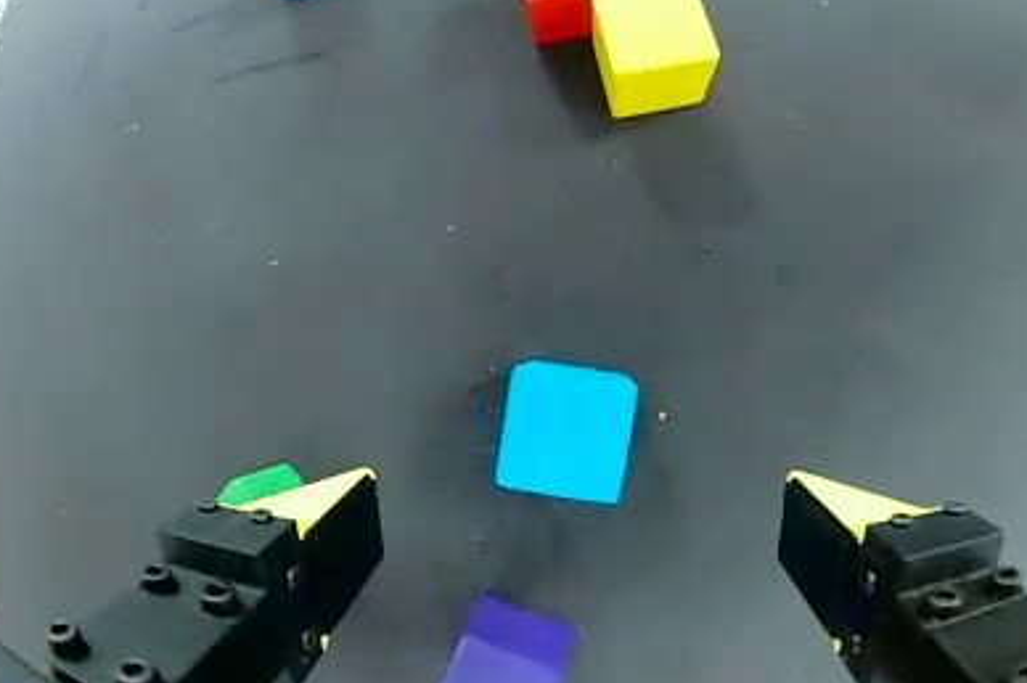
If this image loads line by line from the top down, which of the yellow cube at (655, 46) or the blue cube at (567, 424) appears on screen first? the yellow cube
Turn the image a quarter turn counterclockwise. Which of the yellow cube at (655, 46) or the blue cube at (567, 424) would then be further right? the blue cube
